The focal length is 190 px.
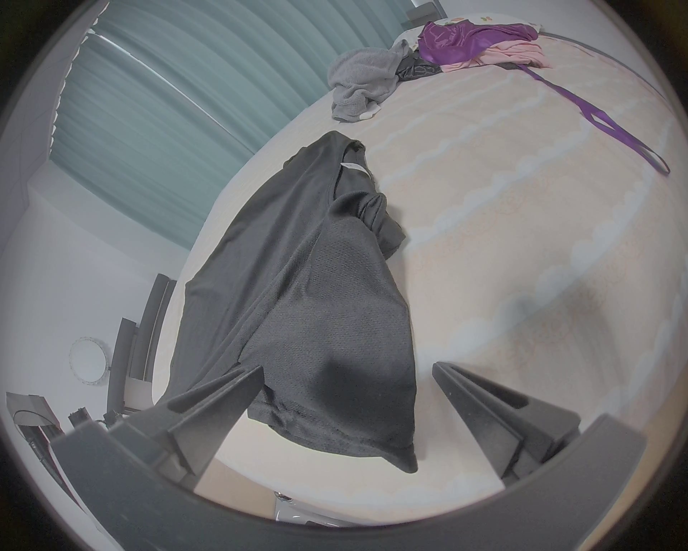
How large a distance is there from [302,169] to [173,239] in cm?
270.7

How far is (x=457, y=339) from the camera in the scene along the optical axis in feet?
0.29

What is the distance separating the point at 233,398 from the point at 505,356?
128 mm

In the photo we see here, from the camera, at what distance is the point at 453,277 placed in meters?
0.10

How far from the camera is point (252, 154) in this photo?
4.321ft

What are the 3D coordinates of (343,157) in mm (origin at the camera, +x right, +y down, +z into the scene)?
(0, -151, 214)

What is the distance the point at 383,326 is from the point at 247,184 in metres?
0.72

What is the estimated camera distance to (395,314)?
4.23 inches

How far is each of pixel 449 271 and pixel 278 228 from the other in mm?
216

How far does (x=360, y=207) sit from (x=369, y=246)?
3.9 cm

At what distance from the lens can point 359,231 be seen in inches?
4.70

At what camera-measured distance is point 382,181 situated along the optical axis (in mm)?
175

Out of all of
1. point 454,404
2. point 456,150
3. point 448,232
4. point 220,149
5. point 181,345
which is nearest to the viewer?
point 454,404

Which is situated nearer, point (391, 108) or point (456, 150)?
point (456, 150)

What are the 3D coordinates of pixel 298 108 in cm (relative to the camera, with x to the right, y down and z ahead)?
(-33.8, -124.6, 107.5)

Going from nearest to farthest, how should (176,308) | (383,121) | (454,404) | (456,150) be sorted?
1. (454,404)
2. (456,150)
3. (383,121)
4. (176,308)

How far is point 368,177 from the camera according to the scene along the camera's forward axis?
172 mm

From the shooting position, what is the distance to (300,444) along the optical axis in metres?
0.10

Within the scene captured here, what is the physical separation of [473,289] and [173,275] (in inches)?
106.71

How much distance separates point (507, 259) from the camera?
0.285 feet

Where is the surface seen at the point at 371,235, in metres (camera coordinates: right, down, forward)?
(0.018, -0.026, 0.119)

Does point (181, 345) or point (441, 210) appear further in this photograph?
point (181, 345)

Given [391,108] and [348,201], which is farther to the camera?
[391,108]
